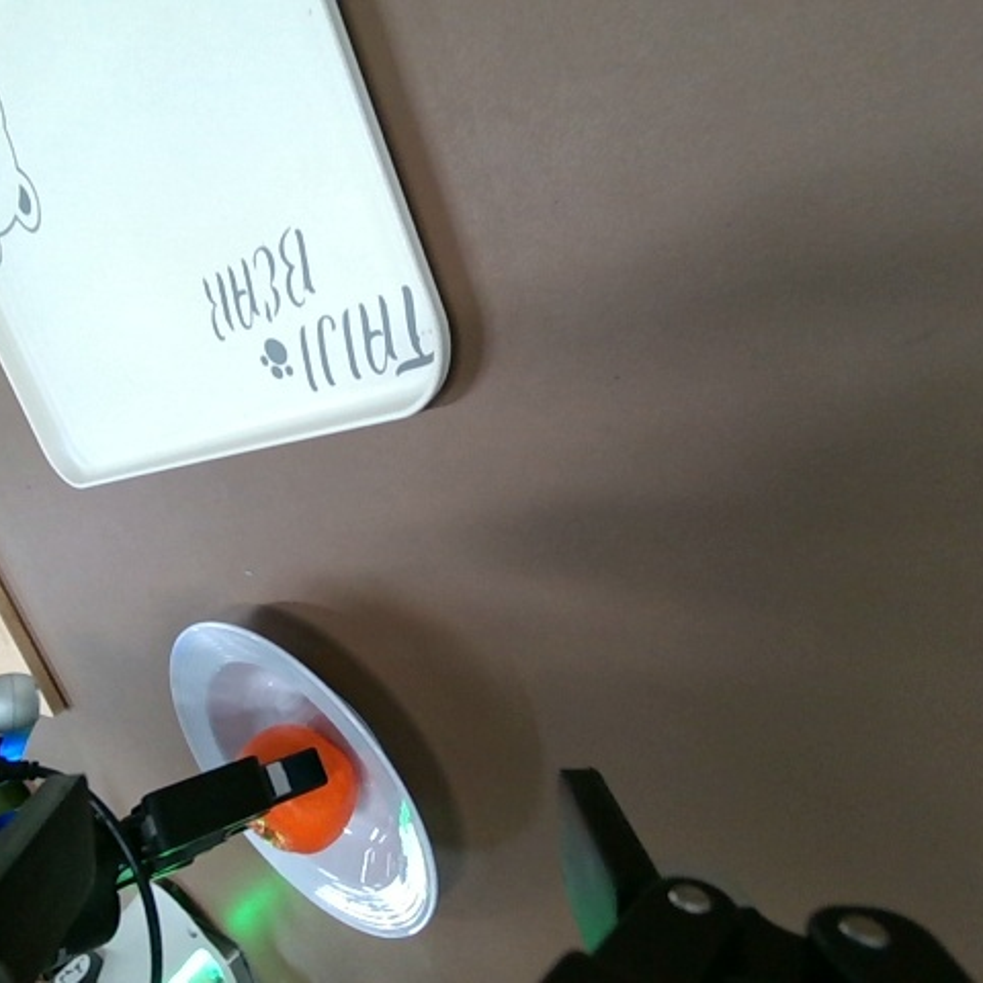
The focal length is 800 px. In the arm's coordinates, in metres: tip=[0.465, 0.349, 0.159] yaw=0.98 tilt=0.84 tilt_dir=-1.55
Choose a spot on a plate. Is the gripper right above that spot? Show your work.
Plate: pixel (209, 676)
Spot straight below the gripper: (662, 481)
Gap right in the image ≈ -0.243 m
Gap up in the image ≈ -0.222 m
Image right, in the arm's axes = (cos(yaw), sin(yaw)) = (cos(0.98), sin(0.98)) = (0.557, 0.830)
Image up, in the arm's axes = (-sin(yaw), cos(yaw)) = (-0.830, 0.557)
Move = gap right · image right + gap up · image up = -0.243 · (0.557, 0.830) + (-0.222) · (-0.830, 0.557) = (0.049, -0.325) m
Target = tip + move = (0.465, 0.349) + (0.049, -0.325) = (0.514, 0.024) m
Length of the move = √(0.049² + (-0.325)²) = 0.329 m
Lined up (within 0.02 m)? 0.329 ≥ 0.02, so no
